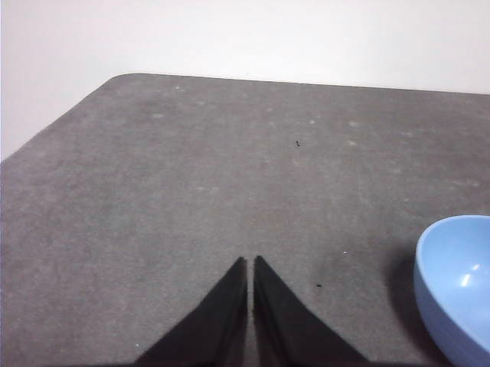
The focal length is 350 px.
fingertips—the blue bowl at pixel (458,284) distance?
21.7 centimeters
